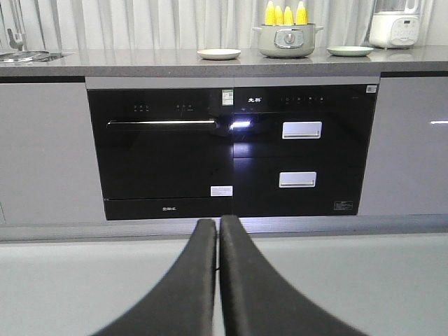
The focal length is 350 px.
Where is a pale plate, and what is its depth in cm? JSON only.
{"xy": [218, 53], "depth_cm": 156.4}
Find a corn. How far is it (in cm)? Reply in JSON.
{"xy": [285, 14], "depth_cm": 157.2}
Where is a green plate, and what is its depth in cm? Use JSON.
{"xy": [349, 50], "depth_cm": 147.4}
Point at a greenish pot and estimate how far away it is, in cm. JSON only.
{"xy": [287, 40], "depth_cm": 141.1}
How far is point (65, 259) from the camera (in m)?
1.527
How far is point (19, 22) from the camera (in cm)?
181.4
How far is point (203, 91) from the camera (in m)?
1.390
